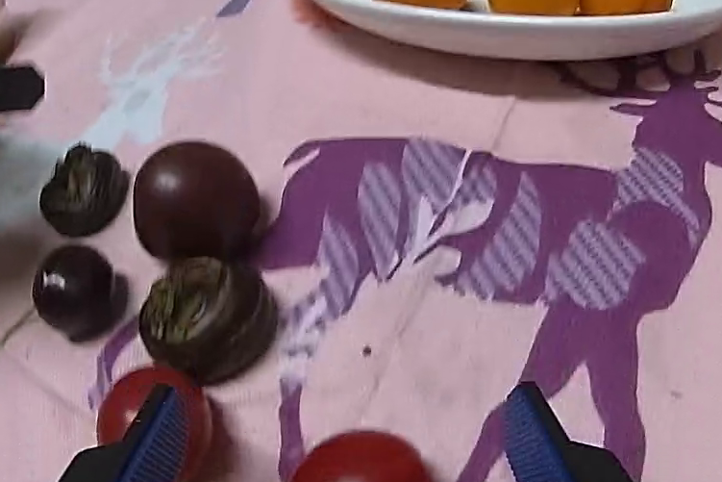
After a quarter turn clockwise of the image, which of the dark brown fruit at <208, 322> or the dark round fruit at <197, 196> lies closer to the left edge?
the dark brown fruit
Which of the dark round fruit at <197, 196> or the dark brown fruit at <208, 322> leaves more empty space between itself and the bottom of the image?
the dark round fruit
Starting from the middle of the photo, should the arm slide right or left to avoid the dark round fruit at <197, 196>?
right
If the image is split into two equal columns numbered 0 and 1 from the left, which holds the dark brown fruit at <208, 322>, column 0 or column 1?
column 0
